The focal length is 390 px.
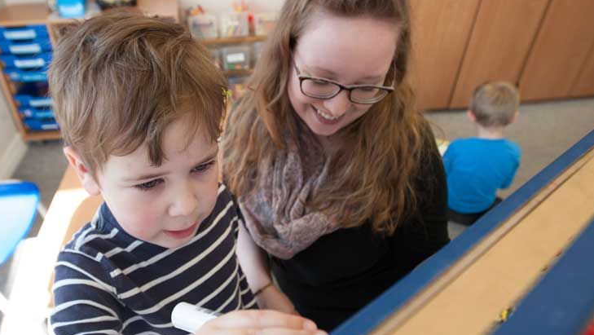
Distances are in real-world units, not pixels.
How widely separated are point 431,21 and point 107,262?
277cm

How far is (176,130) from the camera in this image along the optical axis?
479 mm

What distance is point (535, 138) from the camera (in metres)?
2.98

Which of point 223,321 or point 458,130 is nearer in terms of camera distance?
point 223,321

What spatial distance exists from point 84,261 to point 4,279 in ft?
5.17

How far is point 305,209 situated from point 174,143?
467mm

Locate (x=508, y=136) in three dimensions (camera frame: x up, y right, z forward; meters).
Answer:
(0.22, 1.51, 3.01)

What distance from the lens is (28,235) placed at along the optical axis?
1838mm

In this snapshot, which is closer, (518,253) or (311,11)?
(518,253)

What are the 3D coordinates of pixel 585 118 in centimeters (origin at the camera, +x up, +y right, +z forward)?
(37, 215, 320)

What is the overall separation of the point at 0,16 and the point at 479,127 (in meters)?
2.83

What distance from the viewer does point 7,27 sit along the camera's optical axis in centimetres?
216

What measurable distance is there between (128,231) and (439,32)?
2.80m

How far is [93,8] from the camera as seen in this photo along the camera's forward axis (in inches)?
92.1

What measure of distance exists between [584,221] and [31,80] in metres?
2.90

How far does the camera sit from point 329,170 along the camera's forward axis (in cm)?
90

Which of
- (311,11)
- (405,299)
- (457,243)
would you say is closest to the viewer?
(405,299)

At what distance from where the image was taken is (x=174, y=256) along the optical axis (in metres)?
0.64

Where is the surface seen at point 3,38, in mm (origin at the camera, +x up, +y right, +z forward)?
(760, -1731, 2153)

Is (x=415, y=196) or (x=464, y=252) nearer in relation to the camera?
(x=464, y=252)

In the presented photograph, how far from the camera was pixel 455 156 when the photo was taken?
196 cm

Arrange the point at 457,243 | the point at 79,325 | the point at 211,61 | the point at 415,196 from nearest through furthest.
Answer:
the point at 457,243 → the point at 79,325 → the point at 211,61 → the point at 415,196

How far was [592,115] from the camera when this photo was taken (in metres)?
3.23
